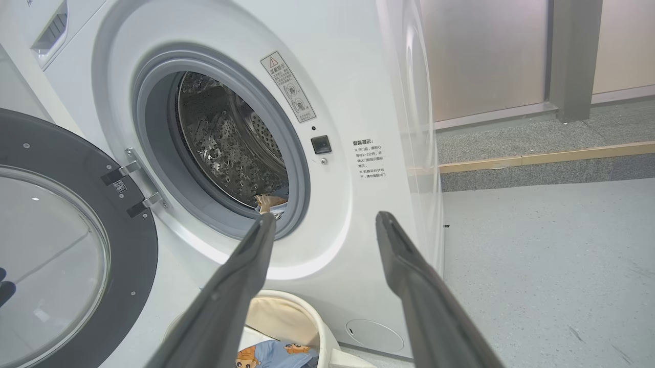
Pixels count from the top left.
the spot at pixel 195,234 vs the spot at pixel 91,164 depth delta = 144 mm
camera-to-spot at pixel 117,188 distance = 459 mm
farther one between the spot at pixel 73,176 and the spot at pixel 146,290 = The spot at pixel 146,290
